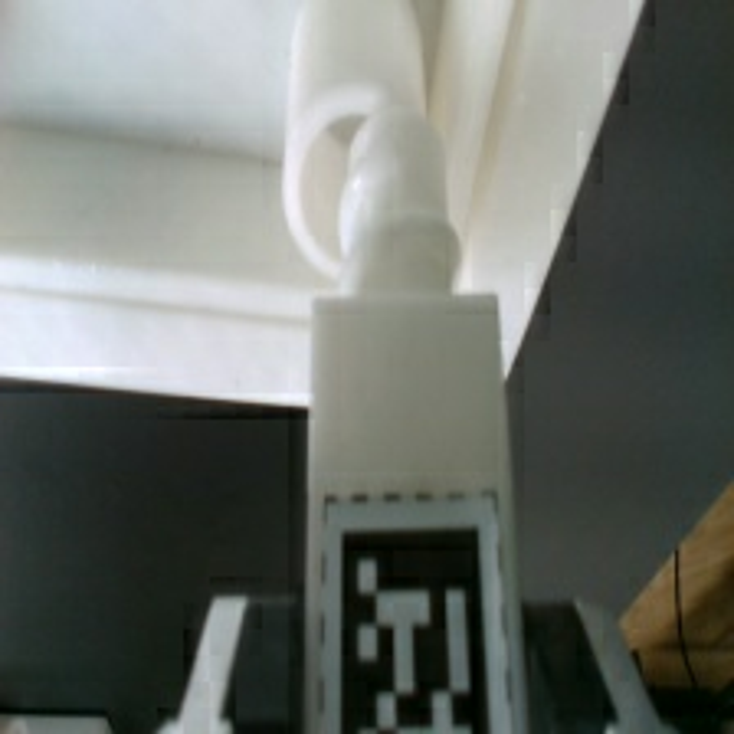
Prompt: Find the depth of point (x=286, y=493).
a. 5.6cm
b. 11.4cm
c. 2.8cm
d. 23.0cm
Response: d. 23.0cm

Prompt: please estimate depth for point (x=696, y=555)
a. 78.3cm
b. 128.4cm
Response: b. 128.4cm

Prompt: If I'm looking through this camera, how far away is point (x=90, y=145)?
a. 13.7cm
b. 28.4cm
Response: a. 13.7cm

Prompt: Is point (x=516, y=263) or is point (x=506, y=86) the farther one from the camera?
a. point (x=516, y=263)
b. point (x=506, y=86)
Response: a. point (x=516, y=263)

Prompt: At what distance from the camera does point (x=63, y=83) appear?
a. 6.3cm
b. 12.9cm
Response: b. 12.9cm

